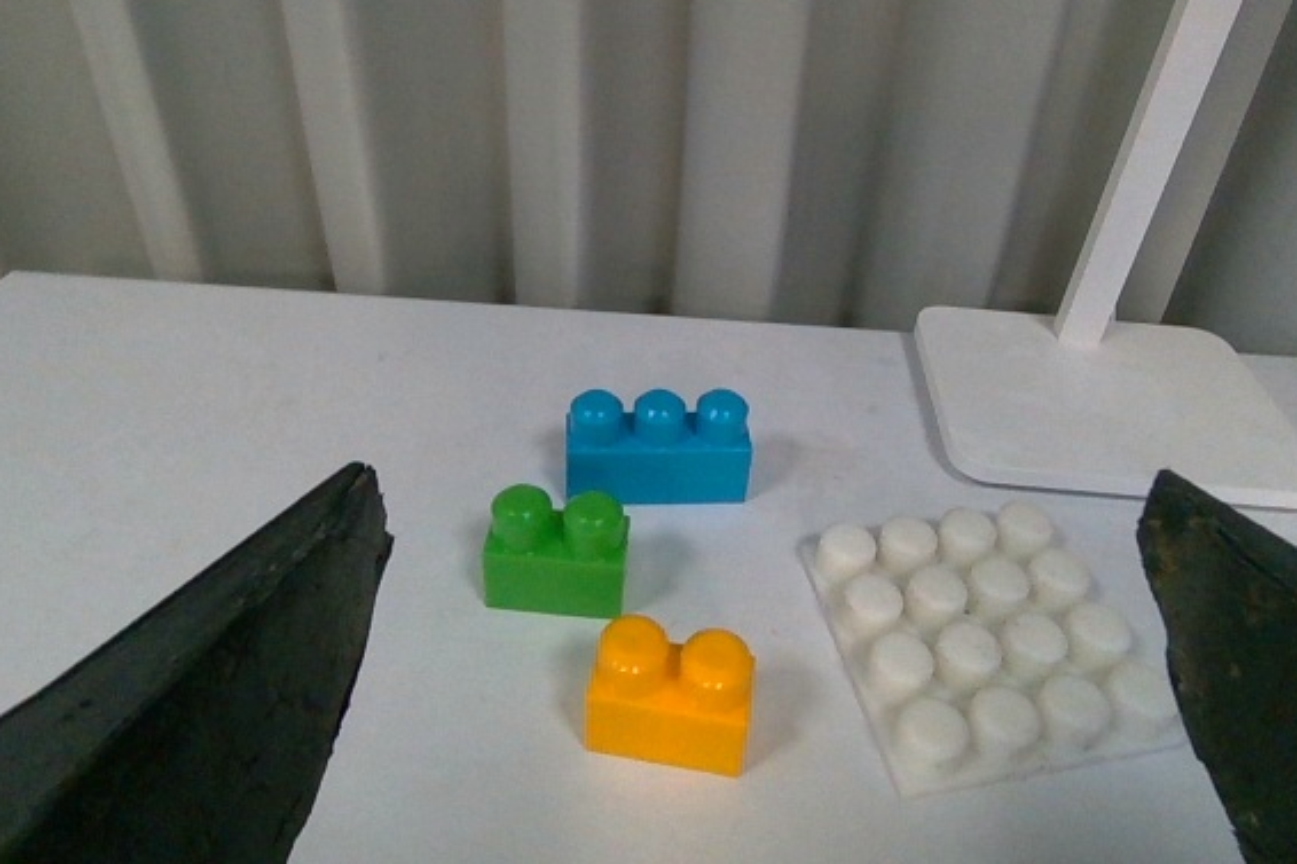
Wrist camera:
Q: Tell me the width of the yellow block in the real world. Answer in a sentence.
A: I'd estimate 6.3 centimeters.
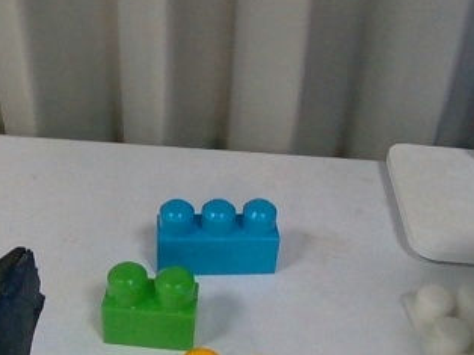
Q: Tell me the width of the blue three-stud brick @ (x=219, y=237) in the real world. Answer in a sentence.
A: I'd estimate 6.3 centimeters.
